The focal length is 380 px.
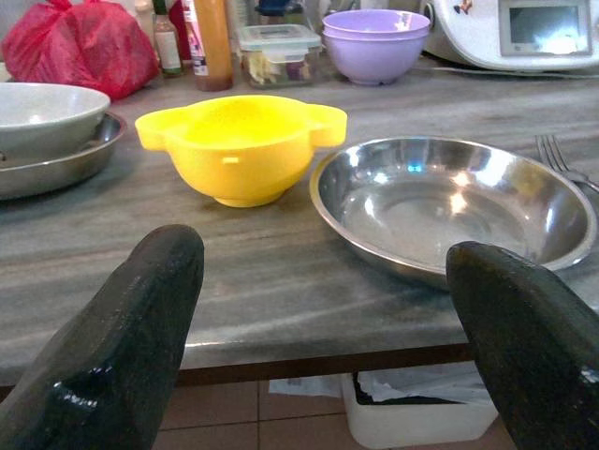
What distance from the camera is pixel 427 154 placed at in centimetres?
29.2

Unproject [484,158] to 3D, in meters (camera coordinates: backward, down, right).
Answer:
(-0.277, -0.047, 0.131)

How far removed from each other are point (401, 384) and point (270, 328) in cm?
55.6

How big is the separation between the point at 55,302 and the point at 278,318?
124 millimetres

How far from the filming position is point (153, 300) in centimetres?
6.8

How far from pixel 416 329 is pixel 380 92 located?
1.275 feet

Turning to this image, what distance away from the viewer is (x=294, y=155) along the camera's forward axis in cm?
24.8

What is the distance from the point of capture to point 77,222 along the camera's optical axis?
0.269 meters

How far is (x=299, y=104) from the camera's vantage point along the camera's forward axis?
29.0 centimetres

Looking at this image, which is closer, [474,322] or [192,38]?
[474,322]

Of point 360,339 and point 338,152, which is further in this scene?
point 338,152

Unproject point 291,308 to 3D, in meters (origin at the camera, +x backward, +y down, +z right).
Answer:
(-0.200, 0.045, -0.007)

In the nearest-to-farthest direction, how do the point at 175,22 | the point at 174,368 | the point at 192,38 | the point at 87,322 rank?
the point at 87,322 → the point at 174,368 → the point at 192,38 → the point at 175,22

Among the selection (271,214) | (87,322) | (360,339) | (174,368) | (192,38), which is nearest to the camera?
(87,322)

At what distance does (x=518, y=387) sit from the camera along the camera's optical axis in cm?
7.1

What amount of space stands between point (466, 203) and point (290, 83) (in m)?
0.346

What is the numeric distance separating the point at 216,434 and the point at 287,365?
31.10 inches

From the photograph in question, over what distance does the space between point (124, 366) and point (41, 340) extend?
0.168 m

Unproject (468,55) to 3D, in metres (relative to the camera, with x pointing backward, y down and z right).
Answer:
(-0.528, -0.233, 0.228)

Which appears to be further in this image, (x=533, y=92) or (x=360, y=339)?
(x=533, y=92)

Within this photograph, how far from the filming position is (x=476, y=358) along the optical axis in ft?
0.289

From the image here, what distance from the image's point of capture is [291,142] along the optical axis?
0.241 metres

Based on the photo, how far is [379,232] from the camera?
0.823 ft
